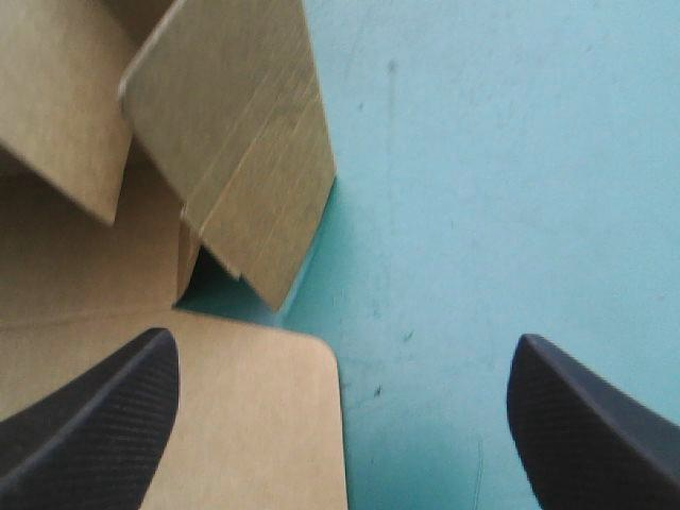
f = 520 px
How much more forward travel do the fingers need to be level with the bare teal-green cover seen at (500, 191) in cm? 20.8
My fingers vs the bare teal-green cover seen at (500, 191): how far apart, left to right in cm? right 9.8
